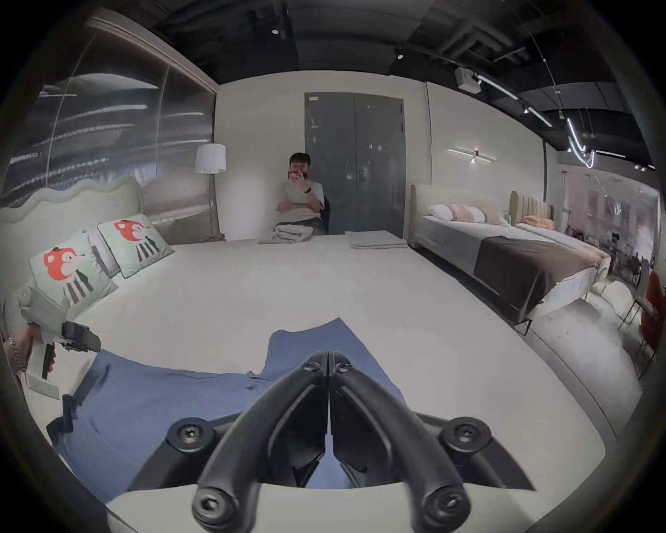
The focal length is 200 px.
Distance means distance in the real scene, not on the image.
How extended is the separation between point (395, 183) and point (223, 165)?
229.4cm

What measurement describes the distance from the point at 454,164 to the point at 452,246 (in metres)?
1.732

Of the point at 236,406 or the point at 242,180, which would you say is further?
the point at 242,180

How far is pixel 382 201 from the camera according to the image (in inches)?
107.06

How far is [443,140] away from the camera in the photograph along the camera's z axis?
7.709 ft

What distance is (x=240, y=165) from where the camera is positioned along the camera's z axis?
2.354m

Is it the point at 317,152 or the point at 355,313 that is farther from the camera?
the point at 317,152

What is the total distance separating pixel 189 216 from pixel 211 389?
7.675 ft

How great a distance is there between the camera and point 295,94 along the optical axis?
2052 millimetres

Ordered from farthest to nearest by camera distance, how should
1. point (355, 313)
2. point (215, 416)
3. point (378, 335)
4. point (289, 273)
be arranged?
point (289, 273) → point (355, 313) → point (378, 335) → point (215, 416)

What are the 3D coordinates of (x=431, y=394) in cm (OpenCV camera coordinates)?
(15.0, 19.4, 23.7)

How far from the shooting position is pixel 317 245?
3.300 feet

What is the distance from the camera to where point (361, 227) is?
9.331 feet

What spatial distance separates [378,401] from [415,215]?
2.928 meters

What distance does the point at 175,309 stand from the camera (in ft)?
1.445

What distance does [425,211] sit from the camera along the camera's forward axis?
254.1cm

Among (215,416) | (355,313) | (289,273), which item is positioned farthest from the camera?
(289,273)

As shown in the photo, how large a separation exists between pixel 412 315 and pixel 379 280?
0.647ft

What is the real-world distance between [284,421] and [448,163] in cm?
349.0

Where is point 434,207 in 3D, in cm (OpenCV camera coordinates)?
(139.7, -83.6, 242.3)

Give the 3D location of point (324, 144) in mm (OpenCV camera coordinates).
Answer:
(-115, -1691, 2380)

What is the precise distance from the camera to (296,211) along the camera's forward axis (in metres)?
1.622

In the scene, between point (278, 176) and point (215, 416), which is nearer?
point (215, 416)
